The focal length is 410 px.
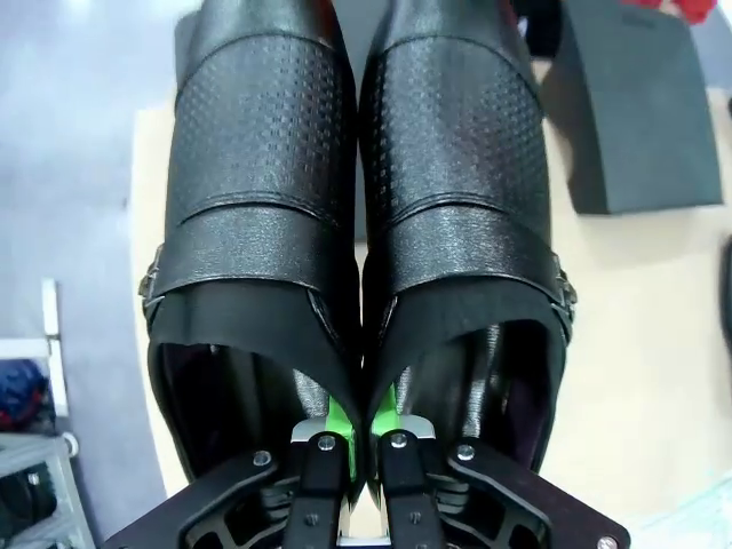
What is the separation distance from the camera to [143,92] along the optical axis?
4.612 feet

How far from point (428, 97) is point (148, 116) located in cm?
43.7

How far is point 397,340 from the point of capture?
115mm

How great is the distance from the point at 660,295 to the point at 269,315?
491 mm

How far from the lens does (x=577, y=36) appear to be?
33.6 cm

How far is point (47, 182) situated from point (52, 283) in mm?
445

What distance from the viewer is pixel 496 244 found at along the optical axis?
0.115 meters

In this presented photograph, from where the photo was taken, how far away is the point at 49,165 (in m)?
1.368

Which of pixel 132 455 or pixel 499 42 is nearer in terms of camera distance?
pixel 499 42

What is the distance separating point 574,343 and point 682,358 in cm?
17.2

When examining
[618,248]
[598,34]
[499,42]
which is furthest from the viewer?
[618,248]

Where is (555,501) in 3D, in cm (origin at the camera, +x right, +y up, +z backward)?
(4.4, -5.1, -8.0)

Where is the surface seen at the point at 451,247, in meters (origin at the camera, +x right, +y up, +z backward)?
(0.024, 0.009, -0.116)

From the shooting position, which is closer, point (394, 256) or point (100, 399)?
point (394, 256)

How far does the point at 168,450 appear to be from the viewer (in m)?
0.384

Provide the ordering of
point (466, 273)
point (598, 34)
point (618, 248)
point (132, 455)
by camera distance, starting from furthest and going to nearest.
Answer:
1. point (132, 455)
2. point (618, 248)
3. point (598, 34)
4. point (466, 273)

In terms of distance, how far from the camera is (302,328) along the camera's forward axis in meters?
0.109

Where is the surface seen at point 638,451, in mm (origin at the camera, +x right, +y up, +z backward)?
(326, -203, -389)

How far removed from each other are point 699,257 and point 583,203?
0.212m

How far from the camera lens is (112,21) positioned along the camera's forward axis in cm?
144.2

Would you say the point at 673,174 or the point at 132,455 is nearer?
the point at 673,174

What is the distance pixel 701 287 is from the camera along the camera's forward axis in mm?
416

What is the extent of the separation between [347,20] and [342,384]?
33.8cm
